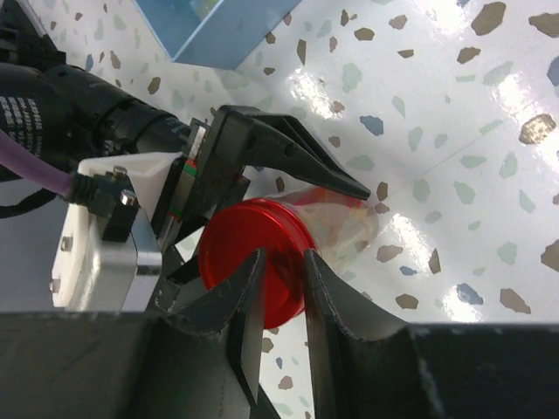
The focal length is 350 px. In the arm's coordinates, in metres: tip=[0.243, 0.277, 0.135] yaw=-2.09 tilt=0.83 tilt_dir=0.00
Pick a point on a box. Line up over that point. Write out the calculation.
Box: at (198, 32)
Where the gripper would land: (364, 211)
Gap right in the picture: about -0.089 m
Gap up in the picture: about 0.119 m
Picture right, in the arm's axes = (cos(yaw), sin(yaw)) = (cos(-2.09), sin(-2.09)) = (-0.496, -0.868)
Picture up, in the arm's axes = (-sin(yaw), cos(yaw)) = (0.868, -0.496)
Move = gap right * picture right + gap up * picture up = -0.089 * (-0.496, -0.868) + 0.119 * (0.868, -0.496) = (0.147, 0.018) m
Target = tip + move = (0.243, 0.277) + (0.147, 0.018) = (0.390, 0.295) m
Length of the move = sqrt(0.147^2 + 0.018^2) = 0.148 m
Lined up before the move (within 0.02 m)? 0.148 >= 0.02, so no
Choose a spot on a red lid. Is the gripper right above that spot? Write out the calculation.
Red lid: at (253, 224)
Where the gripper would land: (364, 211)
Gap right in the picture: about -0.017 m
Gap up in the picture: about 0.012 m, after correcting for the viewing angle (in raw pixels, the point is below the landing spot)
Picture right, in the arm's axes = (cos(yaw), sin(yaw)) = (cos(-2.09), sin(-2.09)) = (-0.496, -0.868)
Picture up, in the arm's axes = (-sin(yaw), cos(yaw)) = (0.868, -0.496)
Move = gap right * picture right + gap up * picture up = -0.017 * (-0.496, -0.868) + 0.012 * (0.868, -0.496) = (0.019, 0.009) m
Target = tip + move = (0.243, 0.277) + (0.019, 0.009) = (0.262, 0.286) m
Length of the move = sqrt(0.019^2 + 0.009^2) = 0.021 m
Lined up (within 0.02 m)? 0.021 >= 0.02, so no
